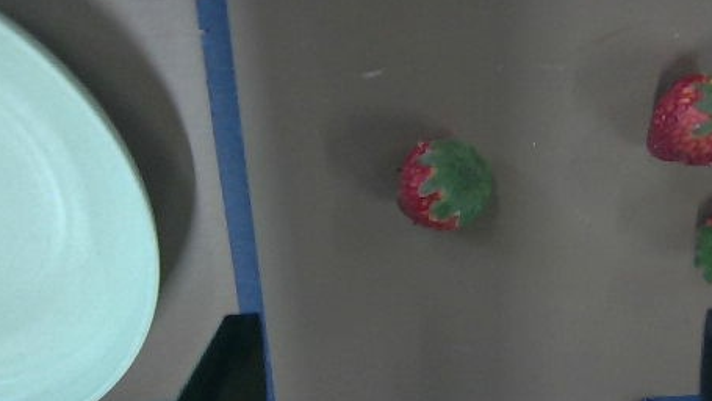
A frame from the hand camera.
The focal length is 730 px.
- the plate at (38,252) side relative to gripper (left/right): Left
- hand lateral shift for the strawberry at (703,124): Right: 72 mm
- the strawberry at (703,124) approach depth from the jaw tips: 79 mm
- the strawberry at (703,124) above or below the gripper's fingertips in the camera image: Above
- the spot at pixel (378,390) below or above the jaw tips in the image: Below
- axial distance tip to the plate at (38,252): 98 mm
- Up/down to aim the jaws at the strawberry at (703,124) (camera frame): Up
